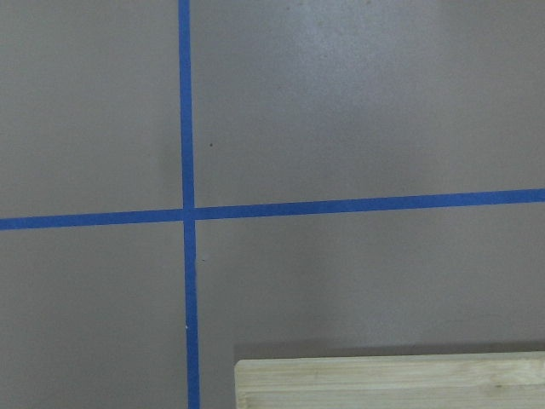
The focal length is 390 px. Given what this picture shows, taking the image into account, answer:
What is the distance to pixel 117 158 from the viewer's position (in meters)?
0.339

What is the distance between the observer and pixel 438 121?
1.031ft

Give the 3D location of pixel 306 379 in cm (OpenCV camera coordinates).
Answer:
(2.5, 13.3, 29.7)

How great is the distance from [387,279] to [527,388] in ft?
0.399

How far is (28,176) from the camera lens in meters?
0.346

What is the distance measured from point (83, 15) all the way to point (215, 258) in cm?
24.7

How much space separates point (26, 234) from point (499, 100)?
40.9cm

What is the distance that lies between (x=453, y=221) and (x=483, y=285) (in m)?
0.054

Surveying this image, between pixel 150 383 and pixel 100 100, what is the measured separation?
243 millimetres

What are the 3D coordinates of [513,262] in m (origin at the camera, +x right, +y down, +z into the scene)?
(0.184, 0.046, 0.302)

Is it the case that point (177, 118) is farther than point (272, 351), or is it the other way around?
point (177, 118)

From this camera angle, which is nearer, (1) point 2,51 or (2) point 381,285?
(2) point 381,285

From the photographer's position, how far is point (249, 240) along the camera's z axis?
32.3 centimetres

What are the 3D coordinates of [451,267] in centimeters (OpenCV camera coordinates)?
(13.9, 5.0, 30.7)

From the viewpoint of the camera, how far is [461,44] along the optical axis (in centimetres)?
31.6

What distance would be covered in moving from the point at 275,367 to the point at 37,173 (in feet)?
0.858

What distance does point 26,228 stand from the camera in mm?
343

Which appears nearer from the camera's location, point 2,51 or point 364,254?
point 364,254

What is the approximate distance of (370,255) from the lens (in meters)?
0.313

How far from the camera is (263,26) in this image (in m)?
0.333

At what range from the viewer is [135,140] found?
1.109 ft
